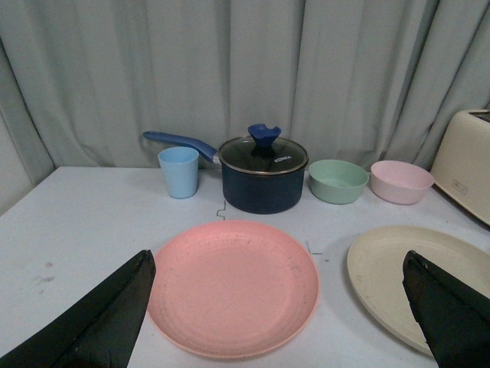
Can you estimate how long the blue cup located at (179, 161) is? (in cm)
I'd guess 10.1 cm.

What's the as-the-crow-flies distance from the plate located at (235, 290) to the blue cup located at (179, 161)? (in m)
It comes to 0.300 m.

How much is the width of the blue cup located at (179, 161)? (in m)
Best guess: 0.066 m.

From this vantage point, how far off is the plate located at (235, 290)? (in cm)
Around 41.2 cm.

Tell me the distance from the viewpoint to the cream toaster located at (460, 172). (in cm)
The camera is 58.4 cm from the cream toaster located at (460, 172).

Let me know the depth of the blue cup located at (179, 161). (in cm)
The blue cup located at (179, 161) sits about 61.0 cm away.

